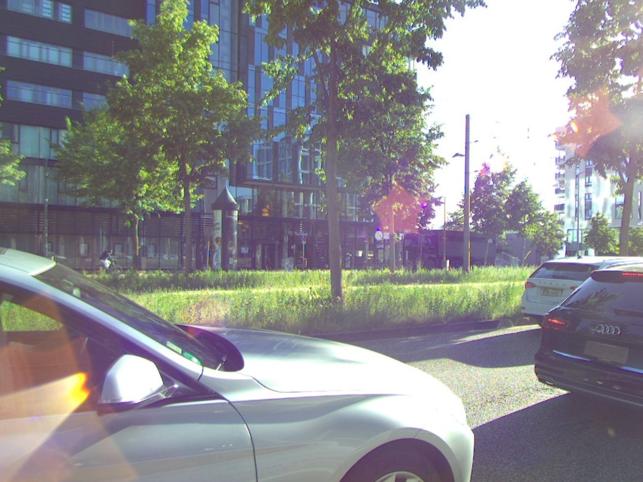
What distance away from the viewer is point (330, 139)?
9094 millimetres

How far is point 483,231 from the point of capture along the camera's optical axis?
42.9m

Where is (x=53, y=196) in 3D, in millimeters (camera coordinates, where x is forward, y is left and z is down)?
(39172, 21356, -3422)

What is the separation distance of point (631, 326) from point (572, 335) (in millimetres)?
484

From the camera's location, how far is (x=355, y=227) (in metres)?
61.7

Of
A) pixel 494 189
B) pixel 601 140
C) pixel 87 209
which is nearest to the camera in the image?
pixel 601 140

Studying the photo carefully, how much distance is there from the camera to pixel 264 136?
360 inches

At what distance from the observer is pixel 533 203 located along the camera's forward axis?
92.7ft

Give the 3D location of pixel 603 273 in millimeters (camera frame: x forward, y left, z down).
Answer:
(4724, -2758, 308)

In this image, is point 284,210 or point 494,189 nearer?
point 494,189

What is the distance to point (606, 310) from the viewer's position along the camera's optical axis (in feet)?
14.1

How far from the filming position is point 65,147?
26.6 m

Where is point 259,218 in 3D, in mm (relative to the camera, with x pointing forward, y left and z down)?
(56068, 7100, -2413)

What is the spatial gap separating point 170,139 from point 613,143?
14.4 metres

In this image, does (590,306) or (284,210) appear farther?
(284,210)

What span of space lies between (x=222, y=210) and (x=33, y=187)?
1916 cm

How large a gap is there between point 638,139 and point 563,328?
13.3m

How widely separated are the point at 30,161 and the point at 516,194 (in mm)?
35692

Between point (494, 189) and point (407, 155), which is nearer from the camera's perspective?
point (407, 155)

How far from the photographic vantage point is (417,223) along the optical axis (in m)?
39.6

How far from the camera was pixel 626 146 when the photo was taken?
1434cm

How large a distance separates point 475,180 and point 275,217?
1909 centimetres

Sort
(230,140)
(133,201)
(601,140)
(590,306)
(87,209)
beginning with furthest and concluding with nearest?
(87,209) → (133,201) → (230,140) → (601,140) → (590,306)
